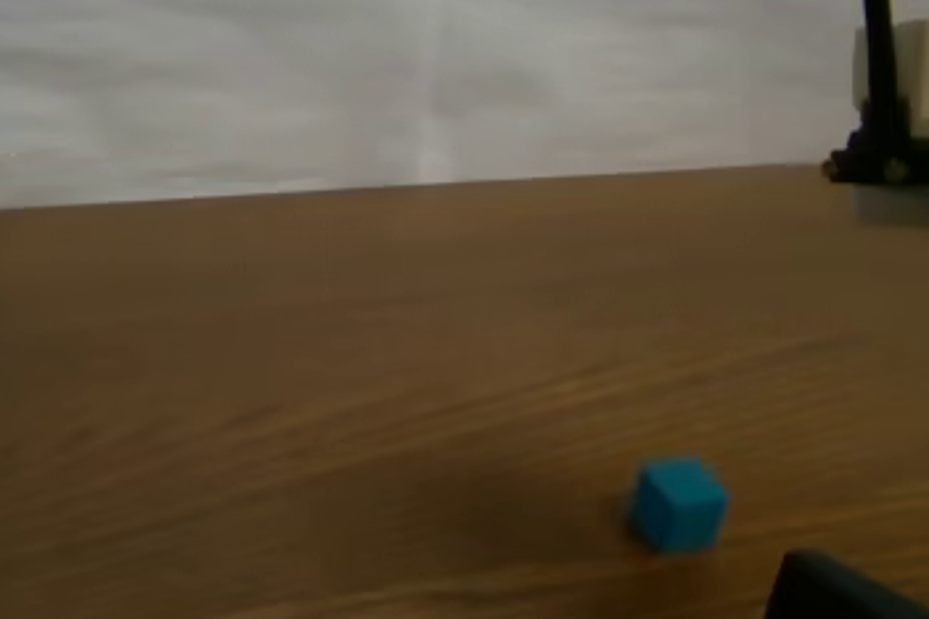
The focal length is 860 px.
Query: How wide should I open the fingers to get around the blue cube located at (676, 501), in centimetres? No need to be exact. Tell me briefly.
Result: Looks like 4 cm.
